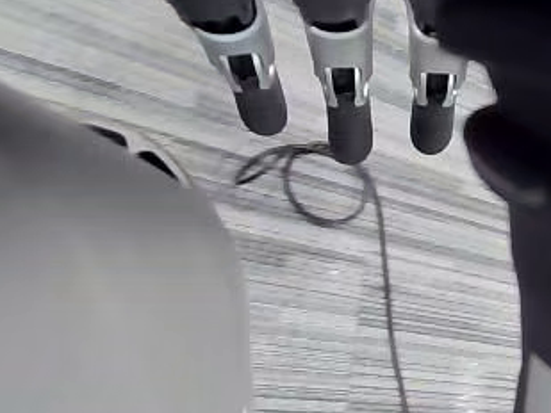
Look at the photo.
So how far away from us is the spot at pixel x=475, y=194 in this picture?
about 77.1 cm
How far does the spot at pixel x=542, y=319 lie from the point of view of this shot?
about 7.0 cm
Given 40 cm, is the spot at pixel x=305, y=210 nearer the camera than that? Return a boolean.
false
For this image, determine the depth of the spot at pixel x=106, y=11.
about 64.4 cm
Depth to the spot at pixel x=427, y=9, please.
about 10.7 cm
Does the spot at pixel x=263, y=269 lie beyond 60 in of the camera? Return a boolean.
false
